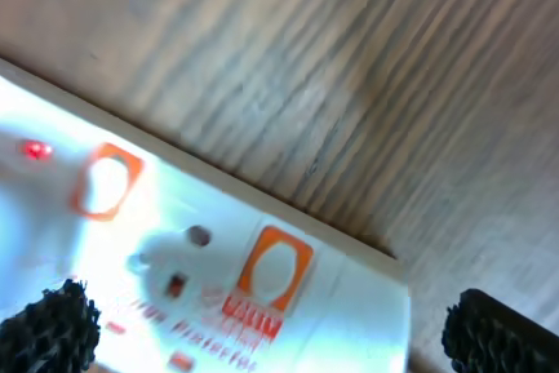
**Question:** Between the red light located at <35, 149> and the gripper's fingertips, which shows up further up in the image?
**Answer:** the red light located at <35, 149>

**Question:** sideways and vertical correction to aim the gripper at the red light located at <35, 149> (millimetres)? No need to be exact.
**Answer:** left: 71; up: 23

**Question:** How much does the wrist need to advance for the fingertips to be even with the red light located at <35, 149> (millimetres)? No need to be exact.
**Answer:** 39

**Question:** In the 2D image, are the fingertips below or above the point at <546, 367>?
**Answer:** above

